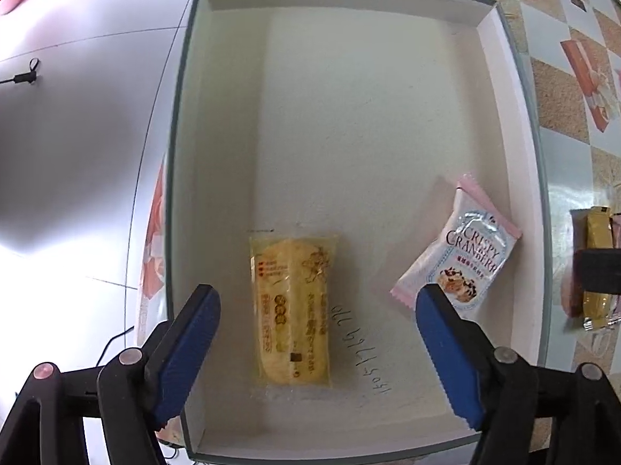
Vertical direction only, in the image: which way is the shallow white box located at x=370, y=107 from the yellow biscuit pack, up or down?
Up.

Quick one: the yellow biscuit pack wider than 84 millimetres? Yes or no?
No.

